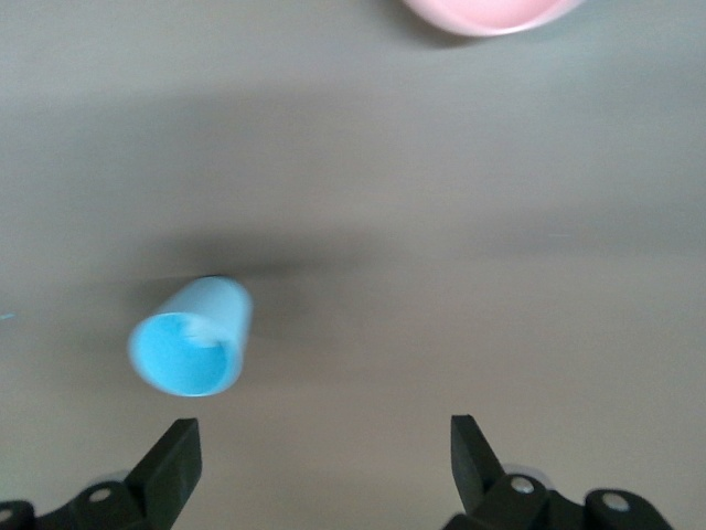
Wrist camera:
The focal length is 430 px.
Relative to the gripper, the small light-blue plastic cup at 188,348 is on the left.
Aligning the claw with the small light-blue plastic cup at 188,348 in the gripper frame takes 125 millimetres to the left and 28 millimetres down.
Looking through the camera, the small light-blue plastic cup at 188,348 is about 349 millimetres away.
